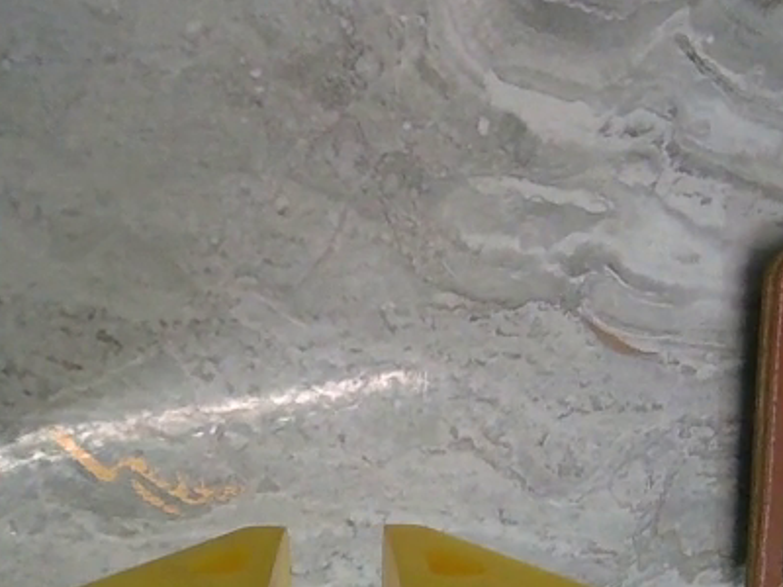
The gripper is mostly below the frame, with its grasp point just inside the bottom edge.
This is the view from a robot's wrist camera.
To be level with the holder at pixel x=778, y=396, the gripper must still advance 0.080 meters.
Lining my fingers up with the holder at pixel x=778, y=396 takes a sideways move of 0.103 meters to the right.
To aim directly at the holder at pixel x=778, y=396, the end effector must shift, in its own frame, down.
